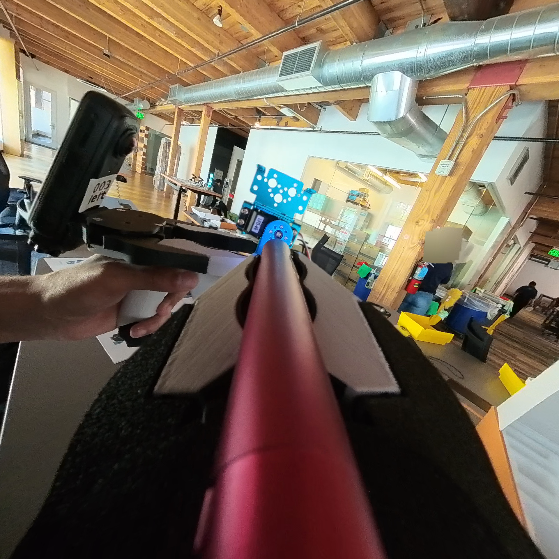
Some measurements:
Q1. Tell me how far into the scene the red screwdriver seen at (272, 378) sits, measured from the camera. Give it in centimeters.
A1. 5.4 centimeters

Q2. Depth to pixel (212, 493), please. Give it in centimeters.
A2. 4.3 centimeters

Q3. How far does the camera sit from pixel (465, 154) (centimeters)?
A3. 213.9 centimeters

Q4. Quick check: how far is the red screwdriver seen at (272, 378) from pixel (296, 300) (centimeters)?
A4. 3.5 centimeters

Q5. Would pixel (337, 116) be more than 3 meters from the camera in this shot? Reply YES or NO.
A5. YES

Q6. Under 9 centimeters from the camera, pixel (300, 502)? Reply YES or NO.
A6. YES

